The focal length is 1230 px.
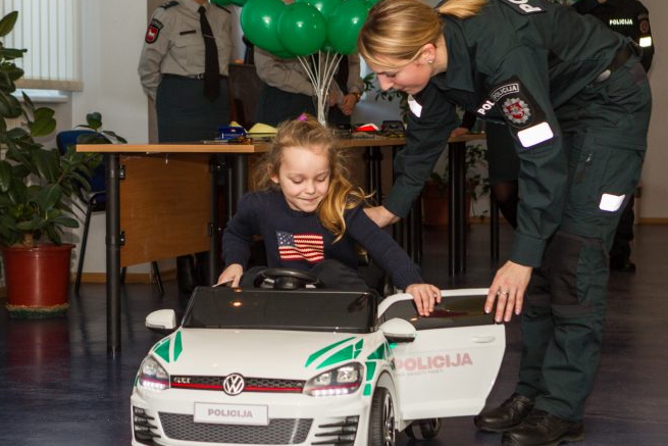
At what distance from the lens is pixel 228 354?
253cm

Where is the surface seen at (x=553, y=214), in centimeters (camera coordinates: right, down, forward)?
(47, -2, 263)

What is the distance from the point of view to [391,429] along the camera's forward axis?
269cm

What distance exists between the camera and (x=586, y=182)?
2888 millimetres

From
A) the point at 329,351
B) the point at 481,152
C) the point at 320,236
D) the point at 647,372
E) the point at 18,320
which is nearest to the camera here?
the point at 329,351

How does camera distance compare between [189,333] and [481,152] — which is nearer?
[189,333]

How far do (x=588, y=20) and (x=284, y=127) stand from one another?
81cm

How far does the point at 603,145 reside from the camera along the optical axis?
287 centimetres

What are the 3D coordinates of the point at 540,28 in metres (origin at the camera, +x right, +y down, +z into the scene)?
(0.45, -0.43, 2.72)

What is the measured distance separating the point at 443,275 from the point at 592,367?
157 inches

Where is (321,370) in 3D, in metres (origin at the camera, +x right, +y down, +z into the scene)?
(-0.02, 0.30, 2.50)

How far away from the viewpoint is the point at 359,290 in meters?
2.99

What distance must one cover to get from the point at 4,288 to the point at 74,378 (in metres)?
2.38

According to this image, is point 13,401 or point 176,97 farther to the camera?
point 176,97

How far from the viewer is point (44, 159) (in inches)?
215

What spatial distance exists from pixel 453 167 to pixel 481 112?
14.8 feet

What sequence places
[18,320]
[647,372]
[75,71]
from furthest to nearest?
1. [75,71]
2. [18,320]
3. [647,372]

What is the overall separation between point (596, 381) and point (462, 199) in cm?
363

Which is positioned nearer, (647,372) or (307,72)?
(647,372)

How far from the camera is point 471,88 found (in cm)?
265

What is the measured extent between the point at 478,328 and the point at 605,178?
457 mm

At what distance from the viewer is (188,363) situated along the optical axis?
2527 mm

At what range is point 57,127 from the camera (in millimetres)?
6528
